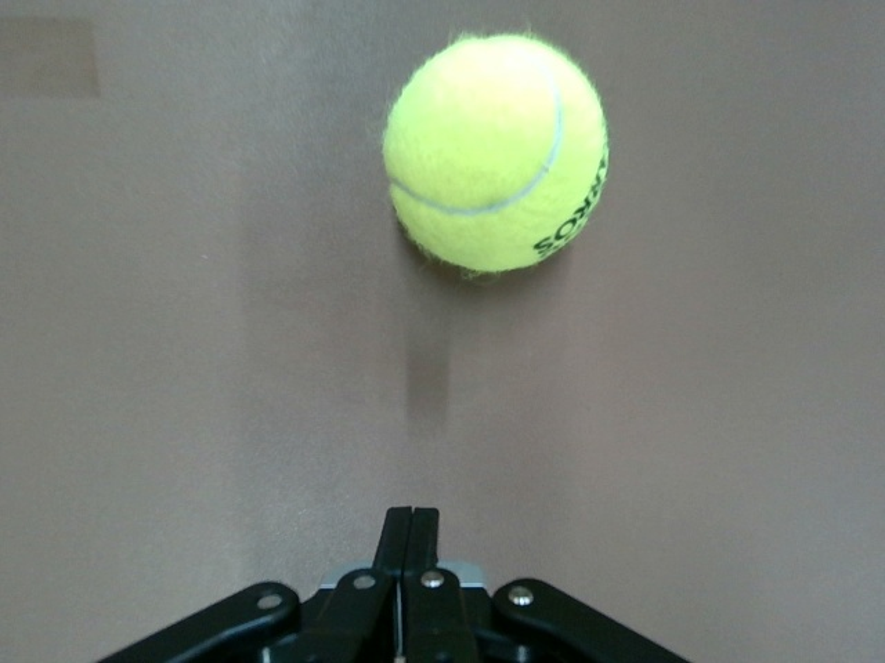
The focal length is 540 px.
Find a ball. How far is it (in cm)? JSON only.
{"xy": [494, 152], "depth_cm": 14.0}
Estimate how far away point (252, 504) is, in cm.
19.8
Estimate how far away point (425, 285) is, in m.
0.196
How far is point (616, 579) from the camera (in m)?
0.224
